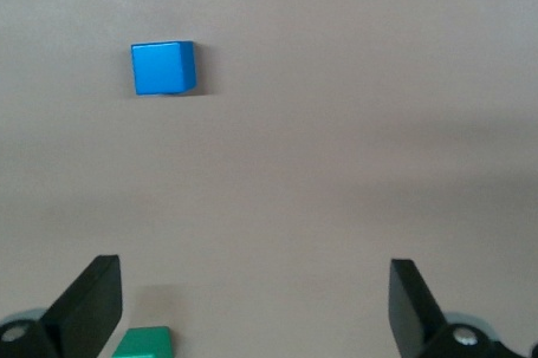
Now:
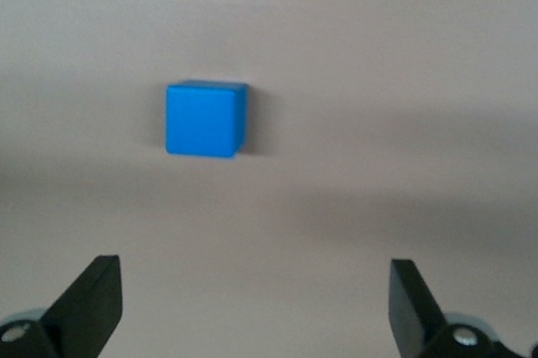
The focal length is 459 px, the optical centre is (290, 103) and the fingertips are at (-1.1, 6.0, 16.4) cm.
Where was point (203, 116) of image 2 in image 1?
[161, 63]
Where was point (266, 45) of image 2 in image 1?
[204, 10]
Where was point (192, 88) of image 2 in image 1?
[150, 44]
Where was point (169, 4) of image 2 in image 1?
out of view
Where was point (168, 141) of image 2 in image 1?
[136, 85]
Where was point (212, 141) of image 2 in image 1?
[169, 80]
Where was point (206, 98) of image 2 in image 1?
[161, 49]
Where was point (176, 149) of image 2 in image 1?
[144, 91]
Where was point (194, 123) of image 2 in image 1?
[154, 69]
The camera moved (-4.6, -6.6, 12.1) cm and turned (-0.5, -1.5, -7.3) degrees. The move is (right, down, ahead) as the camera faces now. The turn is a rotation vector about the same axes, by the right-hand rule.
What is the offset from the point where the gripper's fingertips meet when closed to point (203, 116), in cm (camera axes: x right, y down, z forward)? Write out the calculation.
In image 1: (161, 63)
Lens distortion: small
Without the rotation = (161, 63) rotated by (0.5, 1.5, 7.3) degrees = (180, 44)
Parallax in y = 44 − 116 = -72 px
Pixels from centre = 44 − 103 = -59 px
Depth = (focal length × move down − pixels from centre × move ahead) ÷ parallax = (459 × (-6.6) − (-59) × 12.1) ÷ (-72) = (-3029.4 − (-713.9)) ÷ (-72) = -2315.5 ÷ (-72) = 32.2 cm
Right of the camera = (x − centre x) × depth ÷ focal length = (203 − 290) × 32.2 ÷ 459 = -6.1 cm
Down from the camera = (y − centre y) × depth ÷ focal length = (116 − 103) × 32.2 ÷ 459 = 0.9 cm
From the fingertips = (right, down, depth) − fingertips = (-6.1, 0.9, 32.2) − (-1.1, 6.0, 16.4) = (-5.0, -5.1, 15.8) cm
Would the fingertips close on that exact spot? no
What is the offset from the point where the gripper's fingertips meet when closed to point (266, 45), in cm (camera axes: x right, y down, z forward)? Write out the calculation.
In image 1: (204, 10)
Lens distortion: small
Without the rotation = (204, 10) rotated by (0.5, 1.5, 7.3) degrees = (229, -3)
Parallax in y = -3 − 45 = -48 px
Pixels from centre = -3 − 103 = -106 px
Depth = (focal length × move down − pixels from centre × move ahead) ÷ parallax = (459 × (-6.6) − (-106) × 12.1) ÷ (-48) = (-3029.4 − (-1282.6)) ÷ (-48) = -1746.8 ÷ (-48) = 36.4 cm
Right of the camera = (x − centre x) × depth ÷ focal length = (266 − 290) × 36.4 ÷ 459 = -1.9 cm
Down from the camera = (y − centre y) × depth ÷ focal length = (45 − 103) × 36.4 ÷ 459 = -4.6 cm
From the fingertips = (right, down, depth) − fingertips = (-1.9, -4.6, 36.4) − (-1.1, 6.0, 16.4) = (-0.8, -10.6, 20.0) cm
Would the fingertips close on that exact spot? no
